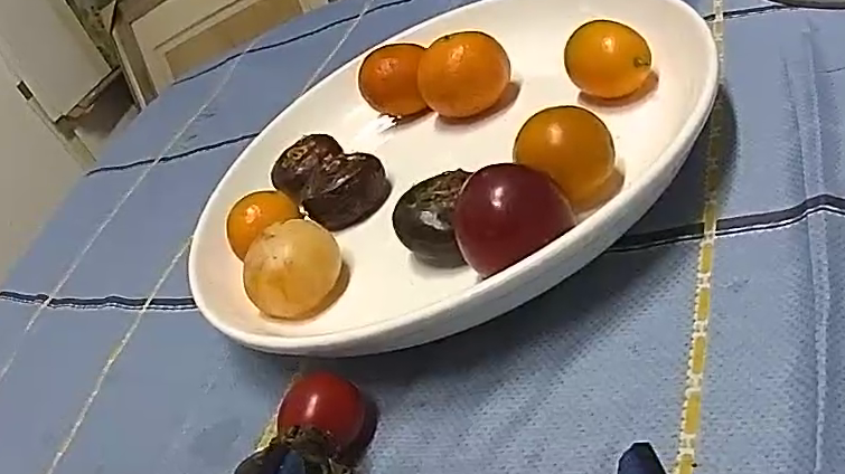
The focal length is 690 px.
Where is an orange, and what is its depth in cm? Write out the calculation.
Pixel: (461, 75)
Endpoints: (416, 74), (509, 74)
Apparent span = 509 − 416 = 93 px
True span ≈ 4.6 cm
Distance from the camera = focal length × true span / apparent span = 690 × 4.6 / 93 = 34.1 cm
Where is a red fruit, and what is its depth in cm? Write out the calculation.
Pixel: (512, 211)
Endpoints: (458, 241), (553, 182)
Apparent span = √((553 − 458)² + (241 − 182)²) = 112 px
True span ≈ 3.7 cm
Distance from the camera = focal length × true span / apparent span = 690 × 3.7 / 112 = 22.8 cm
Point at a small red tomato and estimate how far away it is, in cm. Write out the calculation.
Pixel: (325, 403)
Endpoints: (285, 396), (369, 423)
Apparent span = √((369 − 285)² + (423 − 396)²) = 88 px
True span ≈ 3.0 cm
Distance from the camera = focal length × true span / apparent span = 690 × 3.0 / 88 = 23.5 cm
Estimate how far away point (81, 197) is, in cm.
60.0
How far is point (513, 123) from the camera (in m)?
0.325
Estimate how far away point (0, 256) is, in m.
1.224
